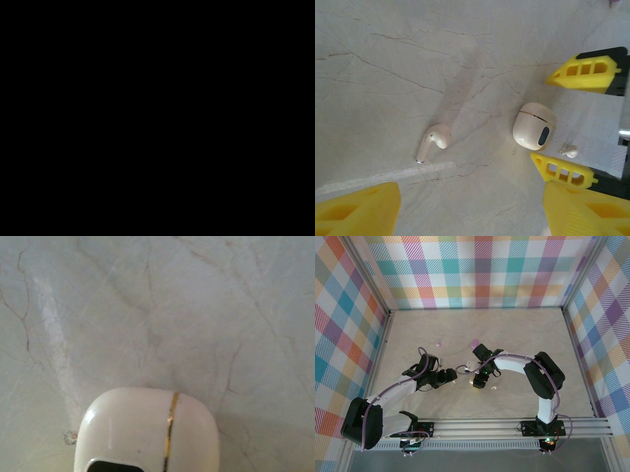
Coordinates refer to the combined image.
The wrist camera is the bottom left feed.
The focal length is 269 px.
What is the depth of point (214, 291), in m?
0.093
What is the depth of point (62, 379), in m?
0.100
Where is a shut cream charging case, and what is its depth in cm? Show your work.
Position in the image: (147, 469)
Edge pixels: (73, 469), (218, 469)
Size in pixels = 218 - 73 = 145 px
Real size ~ 4.3 cm
Distance from the camera = focal length * real size / size in pixels = 269 * 4.3 / 145 = 8.0 cm
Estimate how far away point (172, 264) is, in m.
0.093
